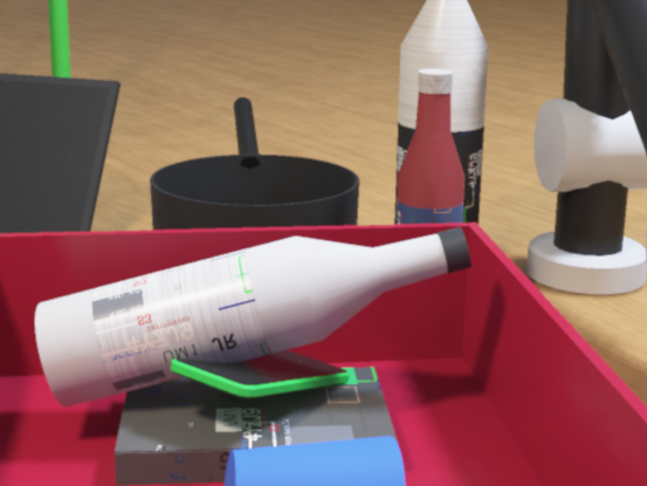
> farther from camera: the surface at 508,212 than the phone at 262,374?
yep
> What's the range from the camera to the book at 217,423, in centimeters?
About 78.8 cm from the camera.
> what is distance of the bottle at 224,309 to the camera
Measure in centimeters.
It's 77.0 cm away.
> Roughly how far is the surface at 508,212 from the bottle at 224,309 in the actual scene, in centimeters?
Just about 71.1 cm.
